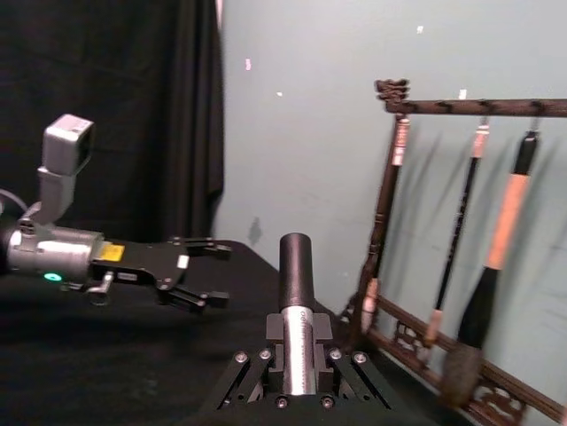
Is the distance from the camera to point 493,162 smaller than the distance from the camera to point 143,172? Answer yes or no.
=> yes
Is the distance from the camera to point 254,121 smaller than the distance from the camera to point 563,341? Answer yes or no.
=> no
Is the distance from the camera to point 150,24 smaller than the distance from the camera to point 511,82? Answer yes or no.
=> no
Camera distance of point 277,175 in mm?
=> The camera is 774 mm from point 277,175.
